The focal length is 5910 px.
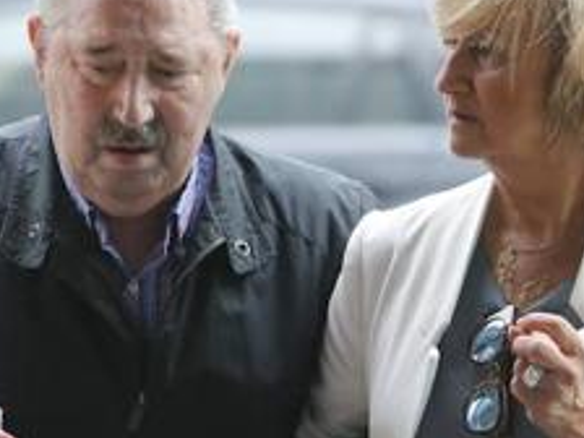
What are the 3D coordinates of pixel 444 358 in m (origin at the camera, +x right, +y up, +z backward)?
(0.17, -0.15, -6.49)

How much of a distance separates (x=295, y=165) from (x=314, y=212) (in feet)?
0.69

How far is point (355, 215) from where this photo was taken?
7265mm

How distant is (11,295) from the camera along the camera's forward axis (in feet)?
23.0

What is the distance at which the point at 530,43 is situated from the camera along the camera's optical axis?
638 cm

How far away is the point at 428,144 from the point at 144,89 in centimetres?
1270

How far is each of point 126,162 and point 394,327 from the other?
38 centimetres

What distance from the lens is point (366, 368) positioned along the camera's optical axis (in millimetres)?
6827

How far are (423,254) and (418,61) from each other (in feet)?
43.4

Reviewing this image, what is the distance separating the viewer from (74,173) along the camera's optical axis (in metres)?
6.92

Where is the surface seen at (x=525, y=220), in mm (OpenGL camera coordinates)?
(261, -1, -6623)

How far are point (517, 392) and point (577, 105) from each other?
41 cm

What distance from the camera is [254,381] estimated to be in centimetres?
696

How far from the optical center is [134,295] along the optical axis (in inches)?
276

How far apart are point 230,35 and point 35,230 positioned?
1.18 ft

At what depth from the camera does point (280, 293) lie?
7.04 metres

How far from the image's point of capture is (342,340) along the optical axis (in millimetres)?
6885

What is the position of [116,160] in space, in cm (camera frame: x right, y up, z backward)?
(-20, 7, -679)
